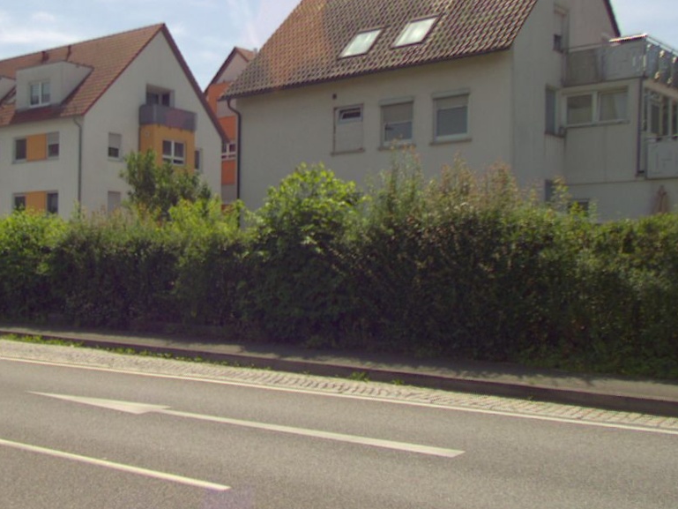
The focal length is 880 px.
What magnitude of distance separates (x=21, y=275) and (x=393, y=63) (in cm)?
1471

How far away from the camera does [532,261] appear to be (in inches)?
441

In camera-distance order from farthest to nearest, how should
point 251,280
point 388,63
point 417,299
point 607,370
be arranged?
point 388,63 → point 251,280 → point 417,299 → point 607,370

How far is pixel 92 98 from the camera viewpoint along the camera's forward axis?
40.6 metres

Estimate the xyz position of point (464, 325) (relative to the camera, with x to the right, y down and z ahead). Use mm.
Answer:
(1531, 880, 11810)

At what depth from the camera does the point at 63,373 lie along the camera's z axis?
10.9 meters

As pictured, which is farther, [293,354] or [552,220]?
[293,354]

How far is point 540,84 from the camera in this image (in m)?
28.0

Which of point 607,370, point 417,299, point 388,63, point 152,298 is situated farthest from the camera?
point 388,63

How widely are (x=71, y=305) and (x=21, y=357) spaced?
4612 mm

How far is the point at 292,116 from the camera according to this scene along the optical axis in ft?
102

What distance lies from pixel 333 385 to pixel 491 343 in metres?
2.19

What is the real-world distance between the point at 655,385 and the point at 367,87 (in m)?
20.8

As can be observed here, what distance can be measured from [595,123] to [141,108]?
2289cm

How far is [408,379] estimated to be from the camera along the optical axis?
10.7 meters

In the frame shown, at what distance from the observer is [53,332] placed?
16.6m

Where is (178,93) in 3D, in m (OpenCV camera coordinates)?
(-8.46, -8.39, 46.19)

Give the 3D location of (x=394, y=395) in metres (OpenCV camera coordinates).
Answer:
(0.56, 1.48, 9.85)

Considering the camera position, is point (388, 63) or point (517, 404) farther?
point (388, 63)

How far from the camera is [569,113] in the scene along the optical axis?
29307 mm

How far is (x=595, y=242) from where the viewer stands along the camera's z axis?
11.3 metres

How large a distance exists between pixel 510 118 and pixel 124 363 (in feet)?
56.4
